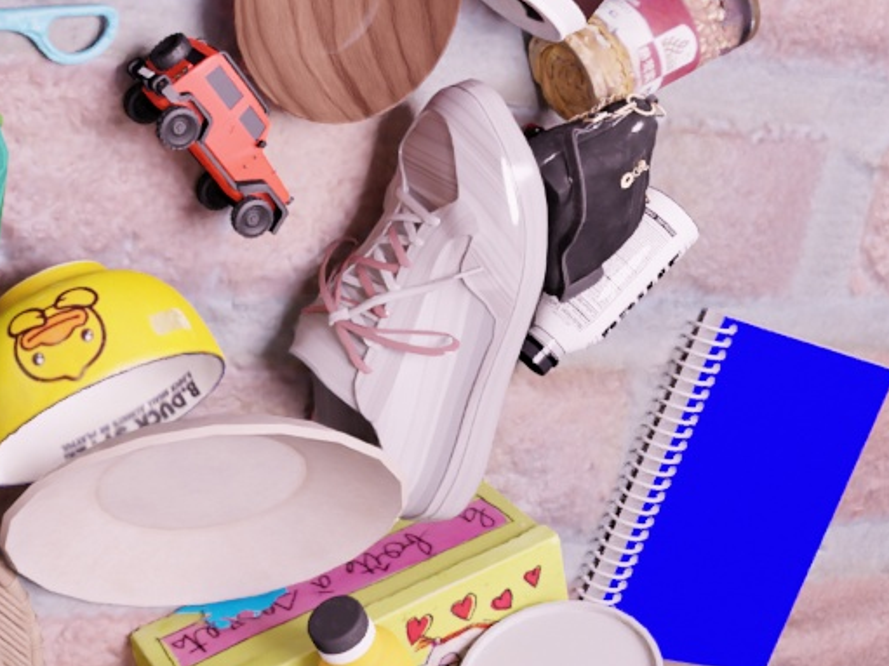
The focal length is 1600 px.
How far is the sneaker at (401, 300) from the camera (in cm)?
76.7
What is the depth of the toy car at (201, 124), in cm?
72.5
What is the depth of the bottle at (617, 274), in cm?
85.3
